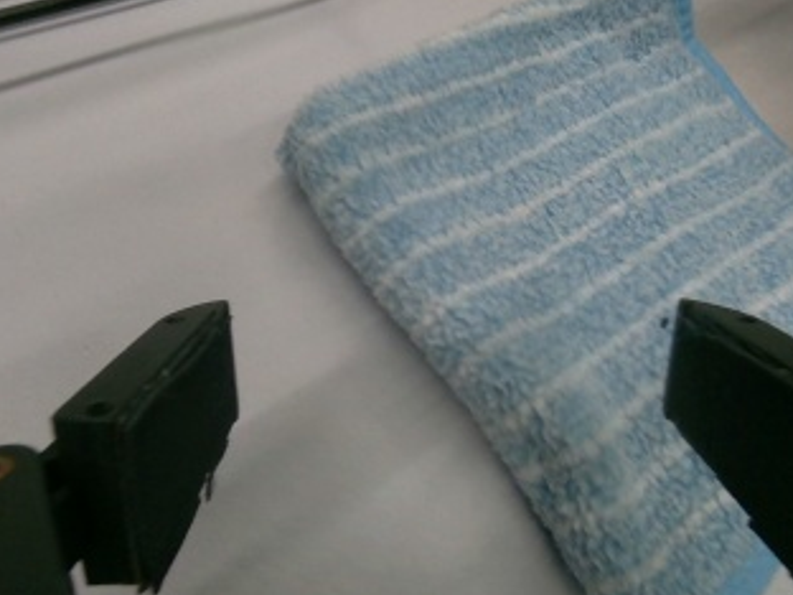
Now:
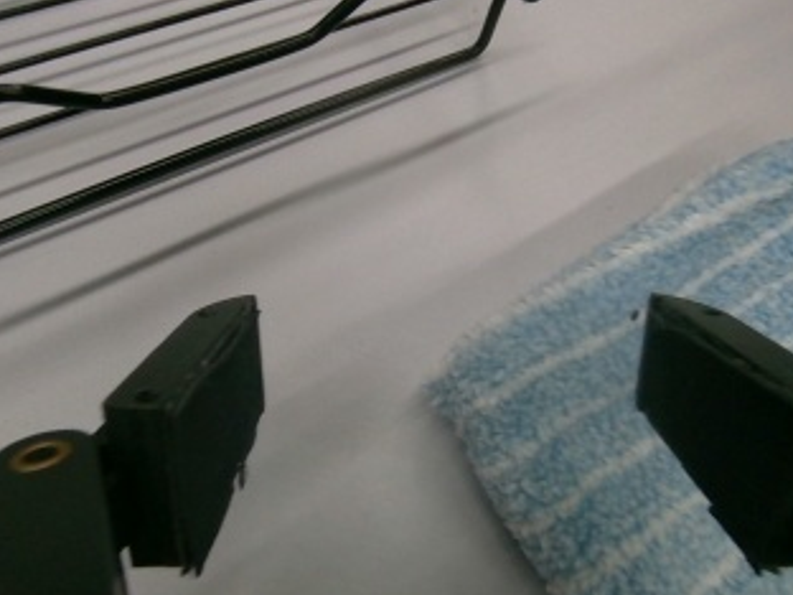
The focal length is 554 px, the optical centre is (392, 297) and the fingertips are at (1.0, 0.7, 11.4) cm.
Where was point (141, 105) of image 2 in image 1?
out of view
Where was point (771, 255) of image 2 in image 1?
[576, 60]
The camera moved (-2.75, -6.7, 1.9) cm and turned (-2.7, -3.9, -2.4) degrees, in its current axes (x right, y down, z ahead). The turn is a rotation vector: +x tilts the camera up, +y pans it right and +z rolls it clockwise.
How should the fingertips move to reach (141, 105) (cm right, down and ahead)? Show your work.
In image 1: out of view, so can't triangulate
Depth by eye ≈ 17.1 cm
Right of the camera = (x - centre x) × depth / focal length = (141 - 392) × 17.1 / 554 = -7.7 cm
Down from the camera = (y - centre y) × depth / focal length = (105 - 297) × 17.1 / 554 = -5.9 cm
From the fingertips = (right, down, depth) - fingertips = (-7.7, -5.9, 17.1) - (1.0, 0.7, 11.4) = (-8.7, -6.6, 5.7) cm
Between the fingers? no
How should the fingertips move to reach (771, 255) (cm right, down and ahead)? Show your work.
In image 1: (576, 60)
Lens distortion: small
Corrected for the turn = (576, 60) rotated by (2.7, 3.9, 2.4) degrees = (634, 31)
Parallax in y = 31 - 255 = -224 px
Pixels from centre = 31 - 297 = -266 px
Depth = (focal length × move down - pixels from centre × move ahead) / parallax = (554 × (-6.7) - (-266) × 1.9) / (-224) = (-3711.8 - (-505.4)) / (-224) = -3206.4 / (-224) = 14.3 cm
Right of the camera = (x - centre x) × depth / focal length = (771 - 392) × 14.3 / 554 = 9.8 cm
Down from the camera = (y - centre y) × depth / focal length = (255 - 297) × 14.3 / 554 = -1.1 cm
From the fingertips = (right, down, depth) - fingertips = (9.8, -1.1, 14.3) - (1.0, 0.7, 11.4) = (8.8, -1.8, 2.9) cm
Between the fingers? no
